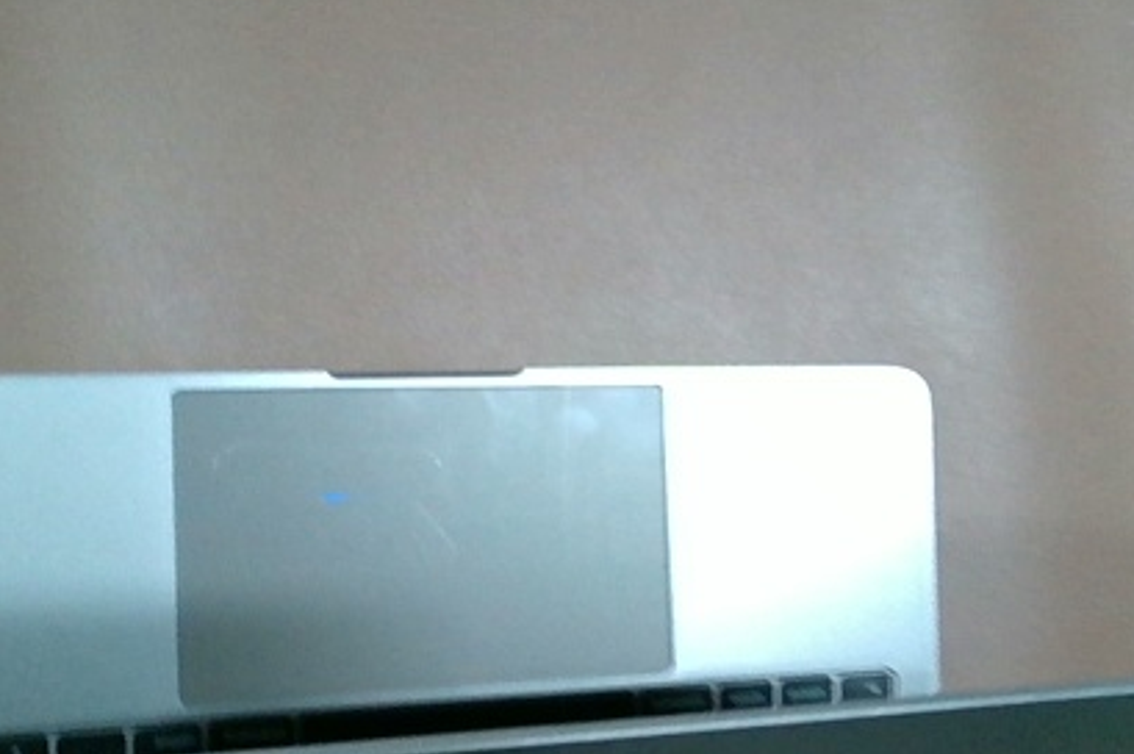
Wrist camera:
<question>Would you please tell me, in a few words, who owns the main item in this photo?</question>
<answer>Can't tell from the photo.</answer>
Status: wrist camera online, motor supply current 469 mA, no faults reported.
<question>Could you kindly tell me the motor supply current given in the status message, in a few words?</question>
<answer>469 mA</answer>
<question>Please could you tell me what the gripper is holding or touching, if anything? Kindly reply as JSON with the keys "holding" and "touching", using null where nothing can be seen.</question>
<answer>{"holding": null, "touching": null}</answer>
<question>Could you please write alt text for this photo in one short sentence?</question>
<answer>A silver laptop, partly in view, rests on a plain brown surface.</answer>
<question>To grasp the trackpad near (420, 541), what opening width is needed? No need to be exact. Tell me briefly.</question>
<answer>Somewhere near 3 inches.</answer>
<question>What's the real length of the trackpad near (420, 541), longest dimension? No need to be exact. Tell me briefly.</question>
<answer>around 5 inches</answer>
